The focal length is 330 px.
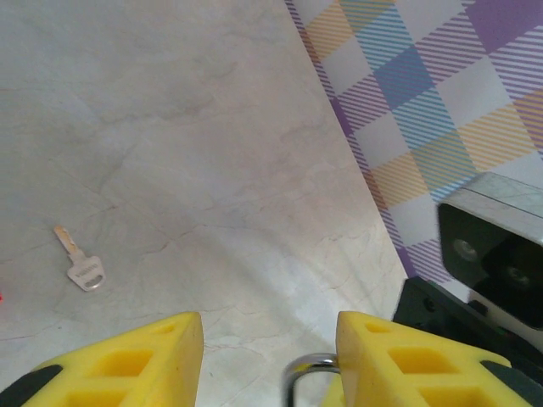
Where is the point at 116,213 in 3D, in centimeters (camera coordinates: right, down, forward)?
(-12.4, 0.7, 27.4)

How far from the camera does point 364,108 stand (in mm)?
690

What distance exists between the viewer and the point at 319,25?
0.72 metres

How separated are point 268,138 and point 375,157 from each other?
322mm

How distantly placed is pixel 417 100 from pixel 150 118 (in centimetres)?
50.8

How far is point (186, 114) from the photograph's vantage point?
1.216ft

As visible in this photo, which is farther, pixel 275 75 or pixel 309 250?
pixel 275 75

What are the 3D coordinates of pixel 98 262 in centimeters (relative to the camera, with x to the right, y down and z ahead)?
(-12.7, 4.4, 25.0)

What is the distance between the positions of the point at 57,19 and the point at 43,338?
0.27 m

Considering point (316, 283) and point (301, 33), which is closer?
point (316, 283)

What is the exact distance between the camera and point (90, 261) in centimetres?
24.5

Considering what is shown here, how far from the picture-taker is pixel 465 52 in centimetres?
56.6

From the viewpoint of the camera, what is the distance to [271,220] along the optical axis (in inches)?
15.92

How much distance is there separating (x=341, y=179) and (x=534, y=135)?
31.2 centimetres

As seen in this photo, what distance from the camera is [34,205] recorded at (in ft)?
0.77

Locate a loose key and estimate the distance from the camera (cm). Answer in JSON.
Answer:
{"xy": [82, 263], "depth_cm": 24.2}

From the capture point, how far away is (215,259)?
0.33 metres

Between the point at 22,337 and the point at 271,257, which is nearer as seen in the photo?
the point at 22,337
